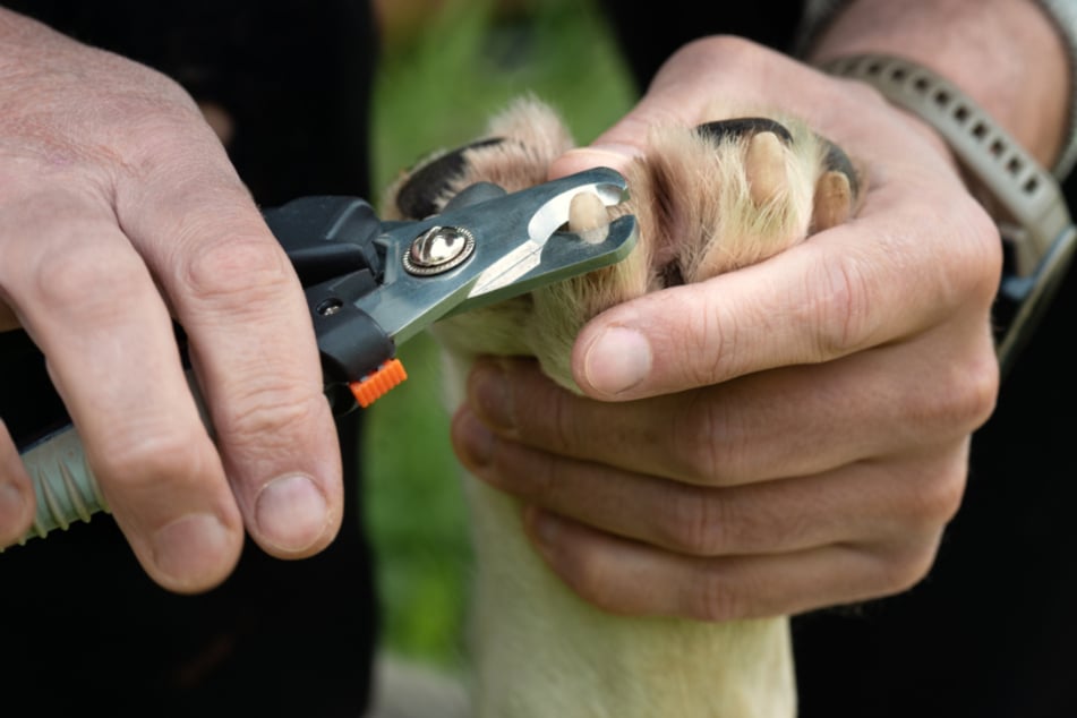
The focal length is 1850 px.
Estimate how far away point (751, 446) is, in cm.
36.4
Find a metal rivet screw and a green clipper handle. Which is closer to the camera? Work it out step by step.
Metal rivet screw: at (438, 250), depth ≈ 31.1 cm
Green clipper handle: at (61, 483), depth ≈ 27.9 cm
Depths: 27.9 < 31.1
Answer: green clipper handle
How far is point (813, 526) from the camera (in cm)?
38.6
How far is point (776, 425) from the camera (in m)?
0.364
